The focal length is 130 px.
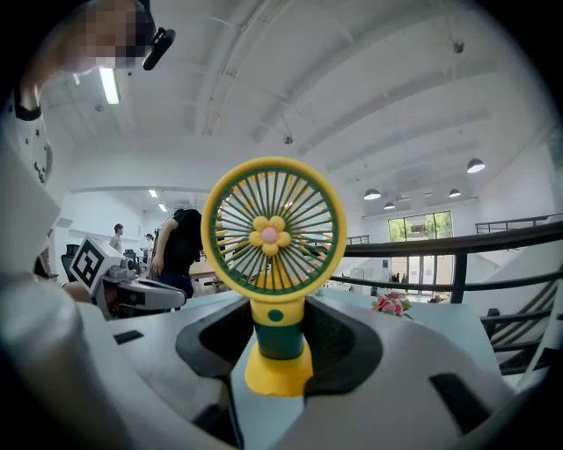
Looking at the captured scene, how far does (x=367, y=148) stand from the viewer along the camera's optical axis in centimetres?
312.3

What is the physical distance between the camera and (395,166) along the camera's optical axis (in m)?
3.40

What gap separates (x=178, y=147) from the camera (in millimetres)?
1886

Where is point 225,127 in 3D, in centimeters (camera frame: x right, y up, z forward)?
(-116.6, 211.2, 226.7)

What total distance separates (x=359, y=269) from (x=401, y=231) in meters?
2.55

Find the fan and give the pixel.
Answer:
(273, 229)

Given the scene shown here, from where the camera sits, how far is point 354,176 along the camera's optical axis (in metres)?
4.34

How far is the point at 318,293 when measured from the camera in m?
0.55

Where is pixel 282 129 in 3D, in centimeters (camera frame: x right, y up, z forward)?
(3.0, 217.6, 251.8)

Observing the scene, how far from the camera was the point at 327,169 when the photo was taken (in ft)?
13.82

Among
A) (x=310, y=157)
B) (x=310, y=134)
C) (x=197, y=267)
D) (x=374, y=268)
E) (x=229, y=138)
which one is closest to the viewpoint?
(x=197, y=267)

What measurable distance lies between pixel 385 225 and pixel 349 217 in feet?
6.62

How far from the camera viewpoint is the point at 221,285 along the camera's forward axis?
1.36 m

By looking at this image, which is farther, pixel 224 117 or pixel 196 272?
pixel 224 117

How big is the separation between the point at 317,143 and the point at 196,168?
2.88 meters

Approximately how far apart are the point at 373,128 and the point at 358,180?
2.13 meters

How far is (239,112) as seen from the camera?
6.469 feet

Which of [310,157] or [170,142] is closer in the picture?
[170,142]
